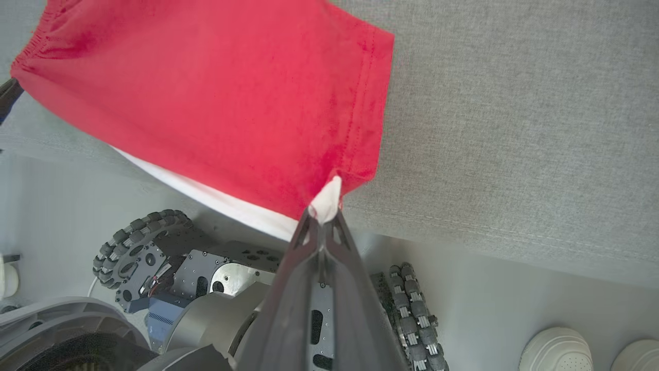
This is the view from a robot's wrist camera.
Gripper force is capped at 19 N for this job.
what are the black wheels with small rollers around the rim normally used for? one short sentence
They let a robot base roll in different directions, including sideways.
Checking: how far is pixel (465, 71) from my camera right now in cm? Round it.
Around 16cm
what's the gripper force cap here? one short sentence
The gripper force cap is 19 N.
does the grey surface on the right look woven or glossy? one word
Woven
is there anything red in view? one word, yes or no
Yes
